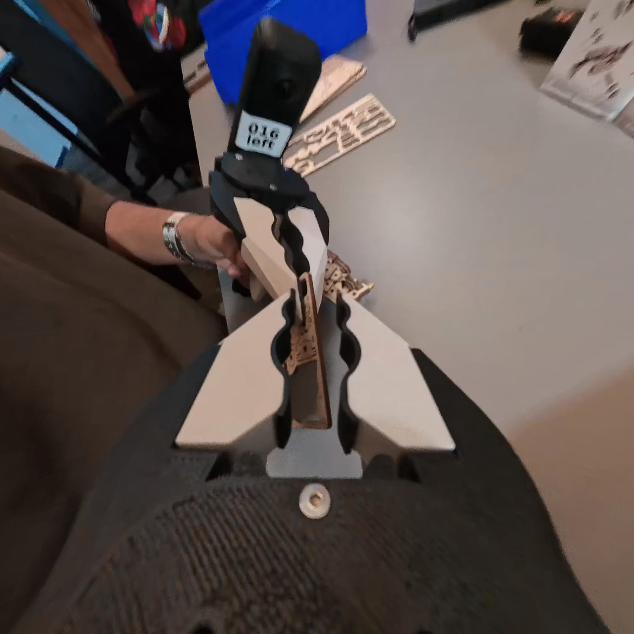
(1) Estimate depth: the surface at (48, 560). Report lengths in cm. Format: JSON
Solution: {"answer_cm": 17.3}
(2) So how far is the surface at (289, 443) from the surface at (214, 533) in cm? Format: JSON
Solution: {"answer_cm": 21.0}
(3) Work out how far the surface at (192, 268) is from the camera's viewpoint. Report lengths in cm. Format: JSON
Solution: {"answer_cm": 52.1}
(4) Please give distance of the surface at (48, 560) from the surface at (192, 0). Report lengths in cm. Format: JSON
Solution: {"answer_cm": 114.7}
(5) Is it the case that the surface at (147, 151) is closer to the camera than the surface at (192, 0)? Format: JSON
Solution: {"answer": false}
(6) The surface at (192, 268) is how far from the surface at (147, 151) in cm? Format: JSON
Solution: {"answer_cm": 80.0}
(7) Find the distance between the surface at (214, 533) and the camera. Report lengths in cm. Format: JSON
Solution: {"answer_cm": 4.6}
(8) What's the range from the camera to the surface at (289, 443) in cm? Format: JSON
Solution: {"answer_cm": 24.1}
